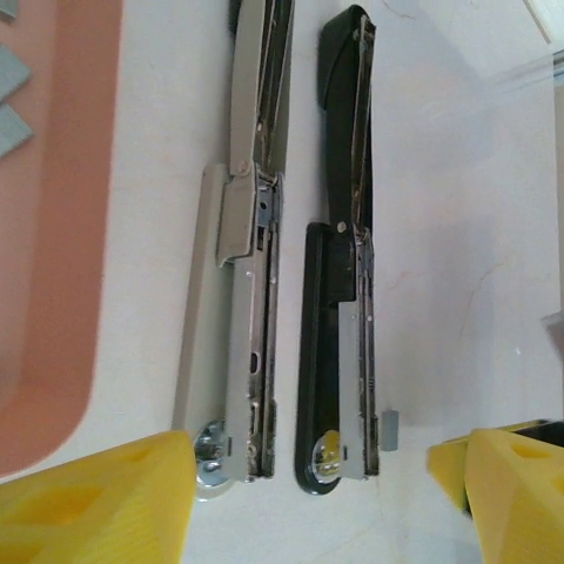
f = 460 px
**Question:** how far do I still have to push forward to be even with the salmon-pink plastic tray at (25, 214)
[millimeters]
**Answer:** 85 millimeters

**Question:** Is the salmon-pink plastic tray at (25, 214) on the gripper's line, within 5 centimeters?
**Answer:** no

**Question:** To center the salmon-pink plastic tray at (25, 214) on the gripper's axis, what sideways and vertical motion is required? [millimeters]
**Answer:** left: 107 millimeters and up: 23 millimeters

